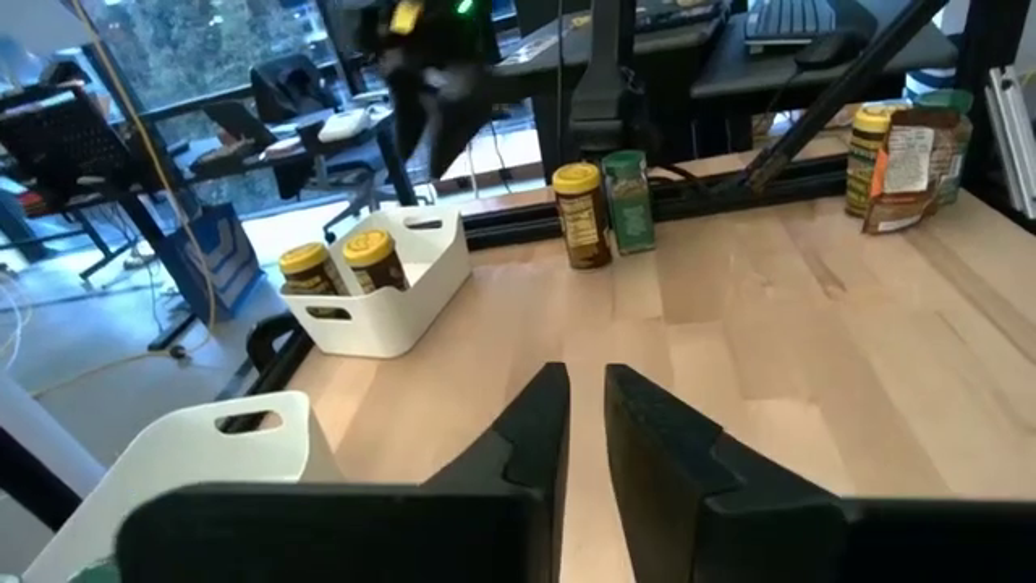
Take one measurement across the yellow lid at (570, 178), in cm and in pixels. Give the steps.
Real size: about 4.9 cm
Edge pixels: (552, 178), (599, 178)
Size in pixels = 599 - 552 = 47 px
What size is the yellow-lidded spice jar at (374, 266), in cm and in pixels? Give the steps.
Real size: about 5.6 cm
Edge pixels: (364, 232), (381, 286)
Size in pixels = sqrt((381 - 364)^2 + (286 - 232)^2) = 57 px
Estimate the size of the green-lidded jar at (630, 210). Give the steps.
Real size: about 11.0 cm
Edge pixels: (622, 150), (636, 251)
Size in pixels = sqrt((636 - 622)^2 + (251 - 150)^2) = 102 px
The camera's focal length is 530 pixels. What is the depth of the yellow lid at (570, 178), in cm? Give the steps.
Distance from the camera = focal length * real size / size in pixels = 530 * 4.9 / 47 = 55.3 cm
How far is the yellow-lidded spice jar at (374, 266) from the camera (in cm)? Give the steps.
Distance from the camera = focal length * real size / size in pixels = 530 * 5.6 / 57 = 52.1 cm
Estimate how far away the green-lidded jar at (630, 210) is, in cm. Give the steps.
Distance from the camera = focal length * real size / size in pixels = 530 * 11.0 / 102 = 57.2 cm
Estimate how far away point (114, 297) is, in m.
3.212
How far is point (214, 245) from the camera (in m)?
2.599
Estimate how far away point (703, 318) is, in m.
0.469
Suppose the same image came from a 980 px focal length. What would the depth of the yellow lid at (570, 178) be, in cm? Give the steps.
Distance from the camera = focal length * real size / size in pixels = 980 * 4.9 / 47 = 102.2 cm
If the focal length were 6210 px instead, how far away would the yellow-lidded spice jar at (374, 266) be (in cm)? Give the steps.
Distance from the camera = focal length * real size / size in pixels = 6210 * 5.6 / 57 = 610.1 cm
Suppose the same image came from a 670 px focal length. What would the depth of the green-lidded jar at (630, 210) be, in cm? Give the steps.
Distance from the camera = focal length * real size / size in pixels = 670 * 11.0 / 102 = 72.3 cm
